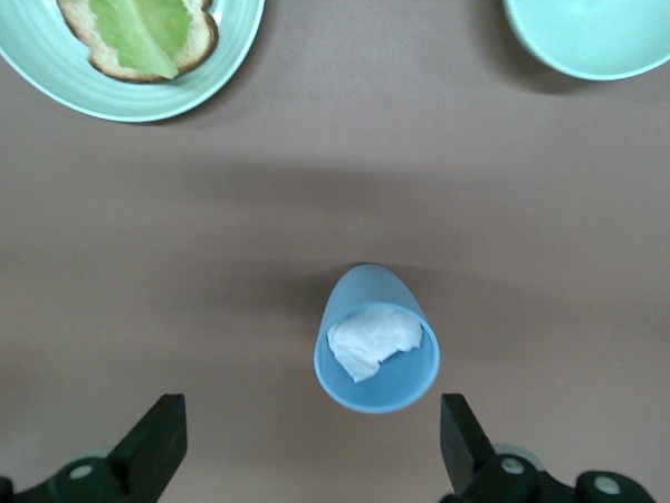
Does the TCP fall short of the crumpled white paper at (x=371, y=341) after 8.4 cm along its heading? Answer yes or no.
Yes.
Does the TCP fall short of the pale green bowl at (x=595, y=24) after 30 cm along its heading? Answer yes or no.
No.
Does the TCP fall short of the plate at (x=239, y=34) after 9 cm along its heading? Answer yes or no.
Yes.
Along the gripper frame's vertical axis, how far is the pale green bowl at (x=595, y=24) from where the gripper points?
20.0 cm up.
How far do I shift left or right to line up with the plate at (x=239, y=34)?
6.1 cm left.
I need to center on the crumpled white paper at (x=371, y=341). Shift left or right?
Right.
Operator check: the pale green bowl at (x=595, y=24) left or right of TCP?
Right.
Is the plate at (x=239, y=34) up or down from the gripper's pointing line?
Up.
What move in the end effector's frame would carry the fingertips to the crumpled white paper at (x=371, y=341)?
3.2 cm right / 2.8 cm down / 15.8 cm forward.
